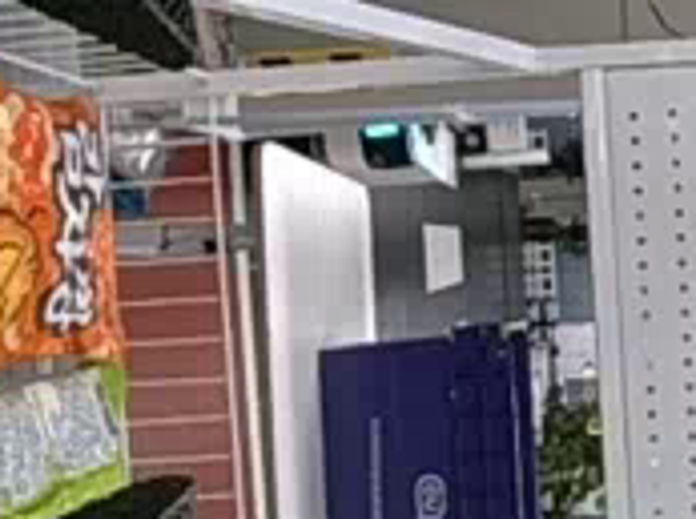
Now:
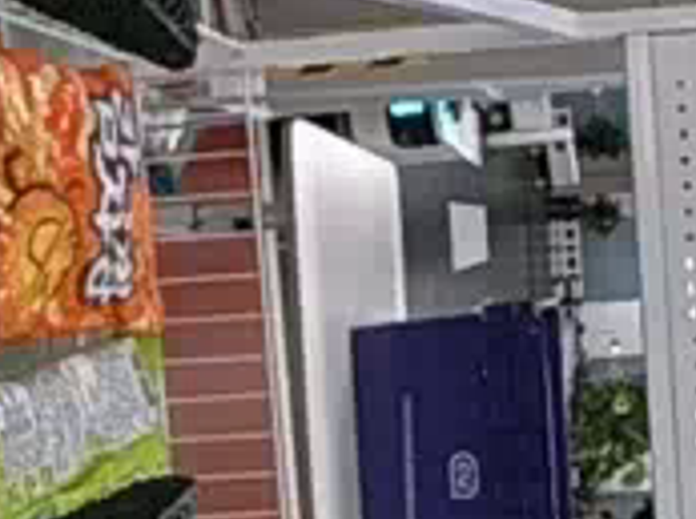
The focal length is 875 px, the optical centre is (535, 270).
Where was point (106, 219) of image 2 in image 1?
[68, 246]
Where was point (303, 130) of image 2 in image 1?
[274, 155]
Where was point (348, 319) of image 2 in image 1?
[316, 342]
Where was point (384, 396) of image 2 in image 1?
[351, 417]
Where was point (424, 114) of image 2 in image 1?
[398, 136]
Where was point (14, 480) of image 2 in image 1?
out of view
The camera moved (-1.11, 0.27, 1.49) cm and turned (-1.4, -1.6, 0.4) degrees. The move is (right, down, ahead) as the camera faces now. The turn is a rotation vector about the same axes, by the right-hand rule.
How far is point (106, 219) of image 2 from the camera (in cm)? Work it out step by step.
Same point in image 1: (68, 246)
Lens distortion: small
Without the rotation = (68, 246) rotated by (1.4, 1.6, -0.4) degrees = (98, 228)
Disparity in y = 228 - 219 = 9 px, too small to triangulate
Estimated depth ≈ 40.9 cm
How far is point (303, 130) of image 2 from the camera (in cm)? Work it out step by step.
Same point in image 1: (274, 155)
Lens distortion: small
Without the rotation = (274, 155) rotated by (1.4, 1.6, -0.4) degrees = (299, 136)
Disparity in y = 136 - 130 = 6 px, too small to triangulate
Estimated depth ≈ 133.3 cm
